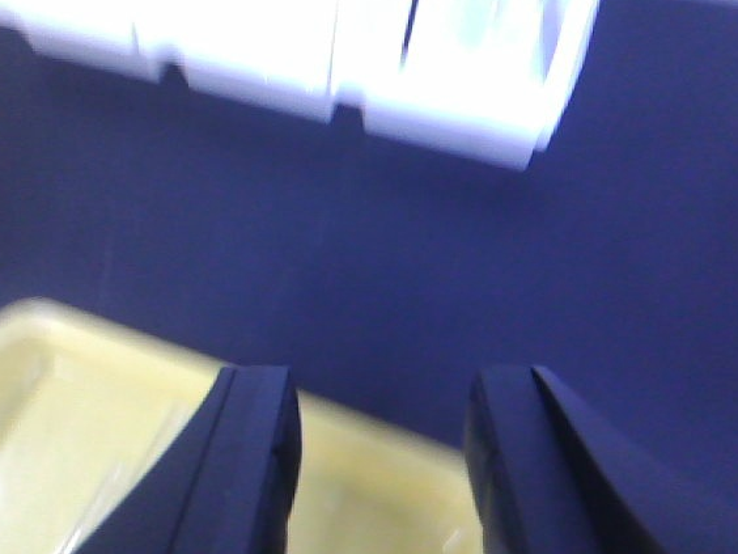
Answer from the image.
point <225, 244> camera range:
17 inches.
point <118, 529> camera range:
3 inches.
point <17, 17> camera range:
21 inches.
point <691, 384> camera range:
14 inches.
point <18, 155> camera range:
19 inches.
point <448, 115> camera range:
18 inches.
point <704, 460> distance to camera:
14 inches.
